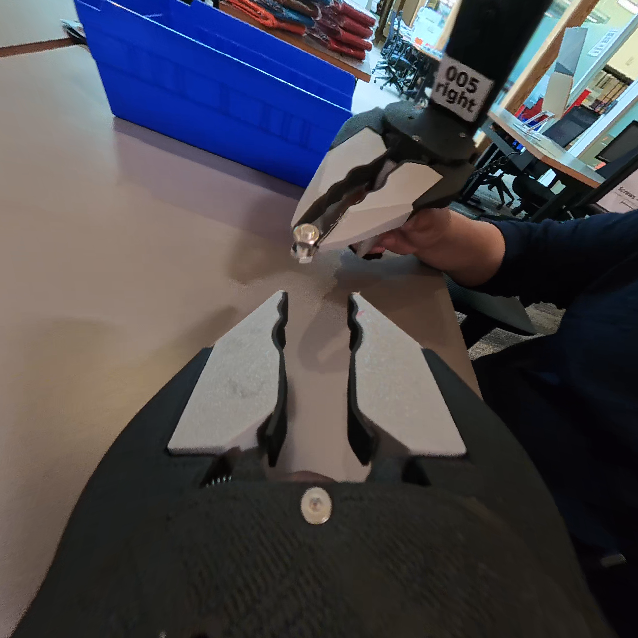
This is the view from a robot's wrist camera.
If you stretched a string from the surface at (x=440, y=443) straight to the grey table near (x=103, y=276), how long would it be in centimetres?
23.4 cm

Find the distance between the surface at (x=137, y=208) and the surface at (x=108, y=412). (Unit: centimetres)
18.8 cm

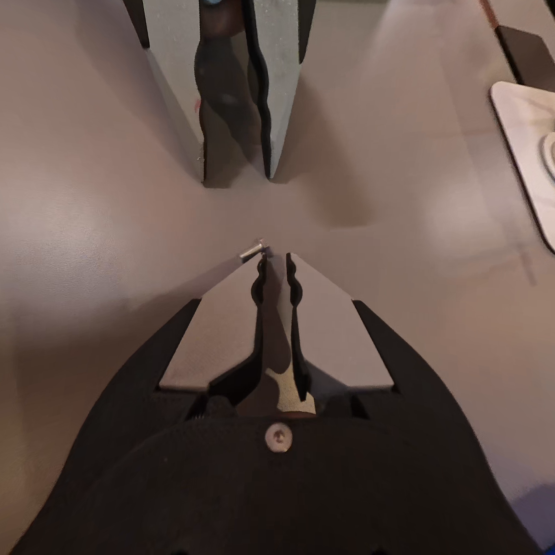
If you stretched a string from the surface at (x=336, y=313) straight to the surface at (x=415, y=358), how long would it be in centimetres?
2.8 cm

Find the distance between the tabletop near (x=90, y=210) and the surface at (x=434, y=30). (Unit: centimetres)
41.9 cm

